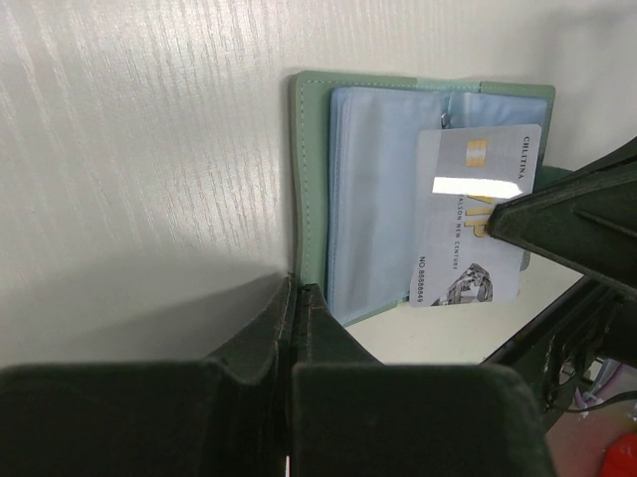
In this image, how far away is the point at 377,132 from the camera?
144 millimetres

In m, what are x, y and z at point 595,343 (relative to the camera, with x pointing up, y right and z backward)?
(-0.098, 0.268, -0.376)

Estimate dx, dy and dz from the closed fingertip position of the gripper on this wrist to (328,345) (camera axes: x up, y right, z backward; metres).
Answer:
(-0.004, 0.008, 0.064)

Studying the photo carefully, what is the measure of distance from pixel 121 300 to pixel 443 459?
111mm

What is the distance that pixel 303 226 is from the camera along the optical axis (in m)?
0.142

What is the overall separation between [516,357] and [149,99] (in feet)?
1.014

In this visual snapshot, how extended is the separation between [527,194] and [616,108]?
0.642 ft

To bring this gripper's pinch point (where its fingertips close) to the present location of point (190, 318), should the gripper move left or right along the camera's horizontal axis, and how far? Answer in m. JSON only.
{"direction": "left", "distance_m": 0.038}

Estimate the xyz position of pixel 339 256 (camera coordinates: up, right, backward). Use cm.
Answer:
(-0.5, 0.7, -15.1)

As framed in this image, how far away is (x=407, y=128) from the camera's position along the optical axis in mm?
153

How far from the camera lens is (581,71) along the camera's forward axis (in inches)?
9.73

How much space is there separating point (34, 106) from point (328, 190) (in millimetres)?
89

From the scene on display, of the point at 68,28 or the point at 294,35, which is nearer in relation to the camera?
the point at 68,28

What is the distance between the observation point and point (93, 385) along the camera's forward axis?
0.108ft

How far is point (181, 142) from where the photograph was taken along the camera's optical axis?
115 millimetres

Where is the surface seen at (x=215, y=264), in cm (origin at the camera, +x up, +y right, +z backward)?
(-0.7, -3.6, -13.1)

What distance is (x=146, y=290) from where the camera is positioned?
0.393ft

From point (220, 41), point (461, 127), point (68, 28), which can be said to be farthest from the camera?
point (461, 127)

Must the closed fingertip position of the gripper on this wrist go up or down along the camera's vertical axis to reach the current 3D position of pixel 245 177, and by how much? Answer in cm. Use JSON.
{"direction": "up", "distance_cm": 4.1}

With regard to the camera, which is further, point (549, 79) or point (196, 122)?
point (549, 79)

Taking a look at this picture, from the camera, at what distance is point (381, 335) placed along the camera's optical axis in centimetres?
19.3

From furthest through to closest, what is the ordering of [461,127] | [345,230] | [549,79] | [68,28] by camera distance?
[549,79] → [461,127] → [345,230] → [68,28]

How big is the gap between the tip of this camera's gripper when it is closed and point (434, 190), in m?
0.073

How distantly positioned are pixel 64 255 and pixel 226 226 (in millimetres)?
47

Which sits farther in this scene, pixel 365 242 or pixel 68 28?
pixel 365 242

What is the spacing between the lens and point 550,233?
17.2cm

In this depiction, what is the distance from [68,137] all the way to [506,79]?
20.0 centimetres
